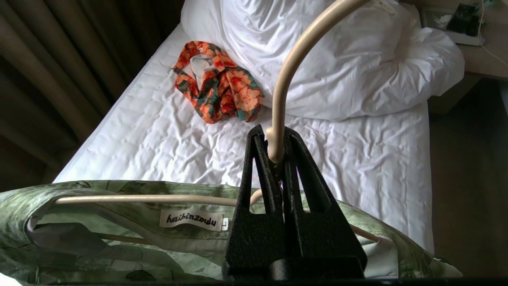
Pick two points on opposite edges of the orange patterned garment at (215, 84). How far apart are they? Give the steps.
Actual span ~ 22.9 cm
Opposite edges: (195, 110), (234, 63)
Apparent span = sqrt((234 - 195)**2 + (110 - 63)**2) = 61 px
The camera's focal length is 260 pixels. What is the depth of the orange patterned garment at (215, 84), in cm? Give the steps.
Depth = focal length * actual span / apparent span = 260 * 22.9 / 61 = 97.6 cm
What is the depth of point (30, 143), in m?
1.41
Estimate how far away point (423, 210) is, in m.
0.76
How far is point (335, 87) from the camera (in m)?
0.84
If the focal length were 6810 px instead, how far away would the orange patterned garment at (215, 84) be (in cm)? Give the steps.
Depth = focal length * actual span / apparent span = 6810 * 22.9 / 61 = 2556.5 cm
